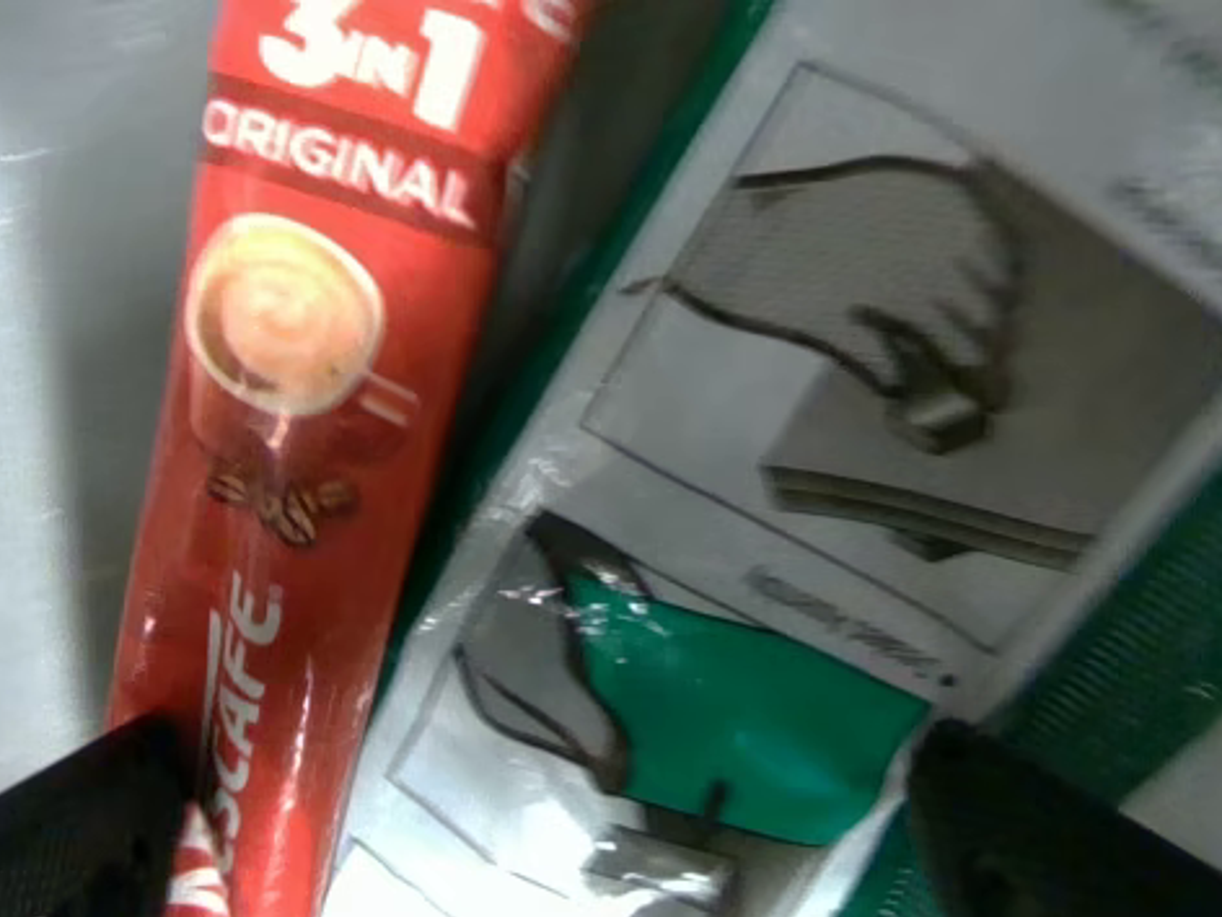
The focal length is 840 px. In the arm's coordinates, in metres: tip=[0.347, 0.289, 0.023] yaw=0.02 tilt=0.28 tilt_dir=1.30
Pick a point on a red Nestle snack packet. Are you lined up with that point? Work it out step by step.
Red Nestle snack packet: pixel (379, 94)
Where the gripper would land: (535, 765)
Offset right in the image: about -0.014 m
Offset up in the image: about 0.067 m
Image right, in the arm's axes = (cos(yaw), sin(yaw)) = (cos(0.02), sin(0.02)) = (1.000, 0.020)
Image up, in the arm's axes = (-sin(yaw), cos(yaw)) = (-0.020, 1.000)
Move = offset right * image right + offset up * image up = -0.014 * (1.000, 0.020) + 0.067 * (-0.020, 1.000) = (-0.015, 0.067) m
Goal = tip + move = (0.347, 0.289) + (-0.015, 0.067) = (0.332, 0.356) m
Length of the move = sqrt((-0.015)^2 + 0.067^2) = 0.069 m
Lined up (within 0.02 m)? 0.069 >= 0.02, so no
